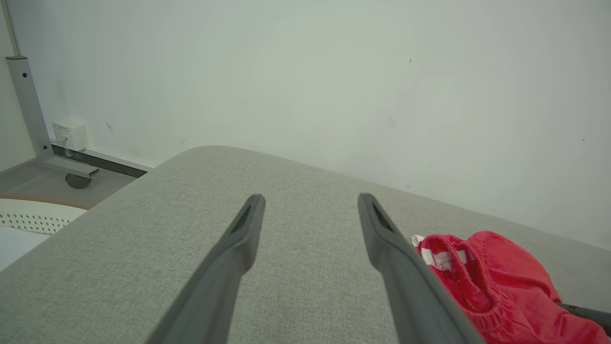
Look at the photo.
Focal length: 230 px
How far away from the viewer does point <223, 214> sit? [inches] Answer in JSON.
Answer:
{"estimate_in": 10.6}
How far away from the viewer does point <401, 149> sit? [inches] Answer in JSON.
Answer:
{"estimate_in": 24.5}
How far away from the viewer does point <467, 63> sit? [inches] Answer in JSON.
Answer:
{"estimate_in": 20.3}
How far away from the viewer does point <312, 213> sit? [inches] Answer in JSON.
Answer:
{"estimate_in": 11.8}
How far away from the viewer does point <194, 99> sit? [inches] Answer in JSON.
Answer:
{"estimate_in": 23.9}
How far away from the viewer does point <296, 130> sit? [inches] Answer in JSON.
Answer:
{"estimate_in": 24.6}
